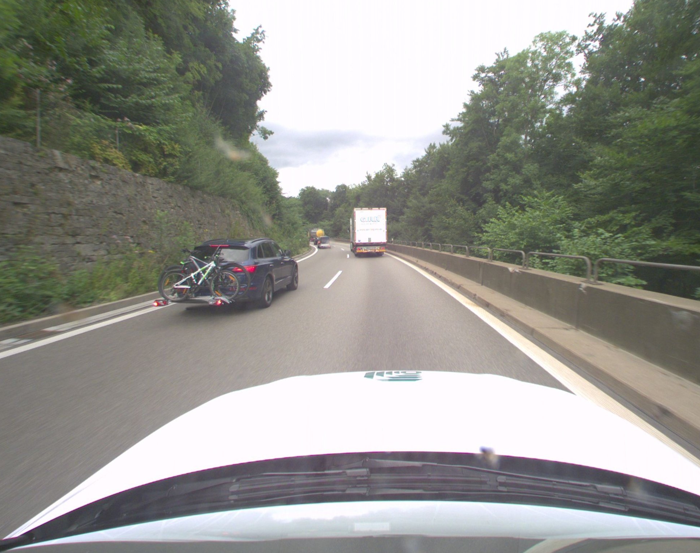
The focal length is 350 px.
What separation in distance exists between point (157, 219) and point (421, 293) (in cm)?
845

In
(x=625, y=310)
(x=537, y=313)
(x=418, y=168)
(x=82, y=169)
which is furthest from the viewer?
(x=418, y=168)

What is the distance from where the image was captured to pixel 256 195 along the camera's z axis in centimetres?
2477

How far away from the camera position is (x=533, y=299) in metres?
6.67

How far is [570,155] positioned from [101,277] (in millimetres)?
32042

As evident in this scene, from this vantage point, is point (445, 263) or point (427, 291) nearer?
point (427, 291)

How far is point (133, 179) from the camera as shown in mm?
12210

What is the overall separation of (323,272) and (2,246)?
1064 centimetres

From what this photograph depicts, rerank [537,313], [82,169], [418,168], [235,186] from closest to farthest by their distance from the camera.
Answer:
1. [537,313]
2. [82,169]
3. [235,186]
4. [418,168]

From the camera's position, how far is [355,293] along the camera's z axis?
10.1m

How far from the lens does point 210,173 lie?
1694 cm

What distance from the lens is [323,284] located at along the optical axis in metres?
12.2

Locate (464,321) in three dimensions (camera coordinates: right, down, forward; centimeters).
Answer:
(208, 79, 618)

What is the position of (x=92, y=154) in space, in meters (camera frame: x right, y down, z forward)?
(-7.70, -3.72, 11.31)

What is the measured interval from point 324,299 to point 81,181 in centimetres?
726

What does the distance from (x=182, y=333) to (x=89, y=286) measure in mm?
4588

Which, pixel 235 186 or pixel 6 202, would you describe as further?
pixel 235 186

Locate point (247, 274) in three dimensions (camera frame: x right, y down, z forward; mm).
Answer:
(-1975, -60, 7298)

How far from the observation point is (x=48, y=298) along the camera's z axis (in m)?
7.98

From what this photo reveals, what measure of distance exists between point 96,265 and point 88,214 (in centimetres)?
185

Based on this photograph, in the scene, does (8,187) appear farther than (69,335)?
Yes

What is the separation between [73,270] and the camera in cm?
924

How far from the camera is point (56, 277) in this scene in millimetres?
8217
